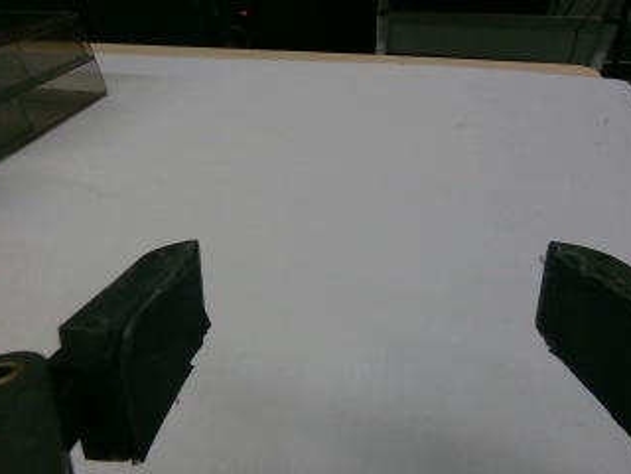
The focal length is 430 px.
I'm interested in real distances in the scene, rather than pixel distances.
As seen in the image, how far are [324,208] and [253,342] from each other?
9.6 cm

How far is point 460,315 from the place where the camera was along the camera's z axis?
183 millimetres

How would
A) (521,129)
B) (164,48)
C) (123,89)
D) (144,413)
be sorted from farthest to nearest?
(164,48) > (123,89) > (521,129) > (144,413)

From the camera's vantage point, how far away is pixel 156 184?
0.28 metres

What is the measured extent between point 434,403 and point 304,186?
6.08 inches

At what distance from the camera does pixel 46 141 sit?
34.1cm

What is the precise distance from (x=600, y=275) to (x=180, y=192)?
0.24 meters

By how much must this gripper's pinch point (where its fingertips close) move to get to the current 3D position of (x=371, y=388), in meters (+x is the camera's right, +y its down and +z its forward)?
(0.008, 0.050, 0.048)

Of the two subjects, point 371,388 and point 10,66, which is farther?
point 10,66

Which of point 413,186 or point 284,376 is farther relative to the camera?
point 413,186

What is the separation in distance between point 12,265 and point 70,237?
0.097ft

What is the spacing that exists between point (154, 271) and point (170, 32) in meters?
1.66

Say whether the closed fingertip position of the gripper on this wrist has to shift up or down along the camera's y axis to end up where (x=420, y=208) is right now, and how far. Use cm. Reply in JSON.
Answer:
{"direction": "up", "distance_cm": 2.3}

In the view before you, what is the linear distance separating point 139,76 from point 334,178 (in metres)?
0.29

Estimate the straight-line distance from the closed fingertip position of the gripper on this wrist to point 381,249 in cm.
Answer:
10.8

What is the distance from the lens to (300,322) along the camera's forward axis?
18.6cm

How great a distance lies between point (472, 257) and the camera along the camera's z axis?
20.8 cm

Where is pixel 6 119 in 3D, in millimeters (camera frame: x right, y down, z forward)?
(-225, -86, 321)

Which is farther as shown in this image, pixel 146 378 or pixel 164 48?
pixel 164 48

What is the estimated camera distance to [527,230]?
0.22 metres

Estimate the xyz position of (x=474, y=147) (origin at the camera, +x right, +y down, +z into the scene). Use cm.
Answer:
(10.9, -6.2, 29.0)

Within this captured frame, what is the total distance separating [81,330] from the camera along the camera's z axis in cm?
6.3

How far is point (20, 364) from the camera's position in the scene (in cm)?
6.2

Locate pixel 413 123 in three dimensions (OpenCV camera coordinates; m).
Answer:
(0.074, -0.086, 0.323)

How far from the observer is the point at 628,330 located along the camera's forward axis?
72mm

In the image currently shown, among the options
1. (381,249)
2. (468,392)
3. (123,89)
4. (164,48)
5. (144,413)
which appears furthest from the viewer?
(164,48)

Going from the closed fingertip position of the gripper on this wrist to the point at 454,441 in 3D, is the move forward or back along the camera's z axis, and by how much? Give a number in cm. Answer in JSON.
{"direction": "forward", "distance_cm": 3.1}
